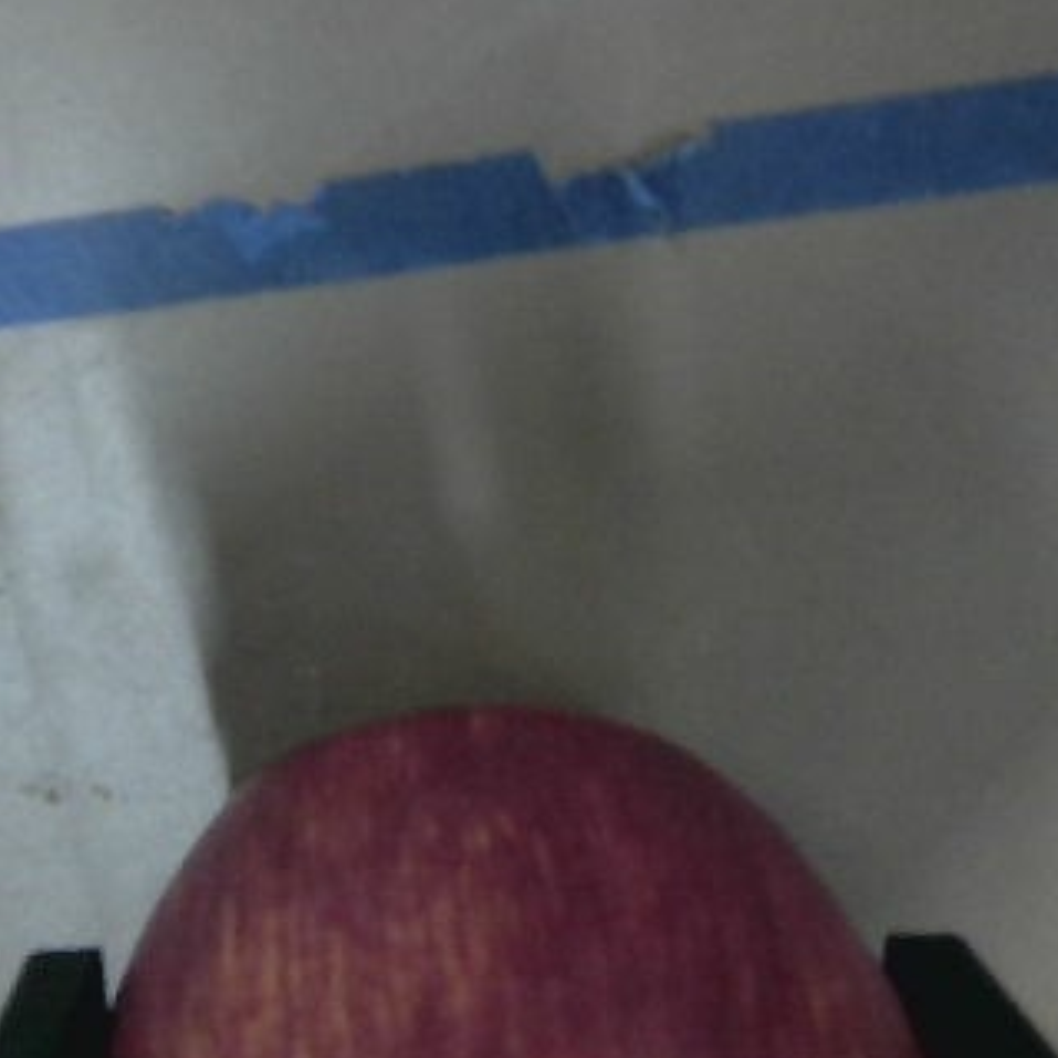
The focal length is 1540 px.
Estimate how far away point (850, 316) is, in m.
0.15
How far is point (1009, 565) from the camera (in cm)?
15.6
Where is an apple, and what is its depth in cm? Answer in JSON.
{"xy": [489, 973], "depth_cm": 12.0}
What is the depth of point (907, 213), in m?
0.14
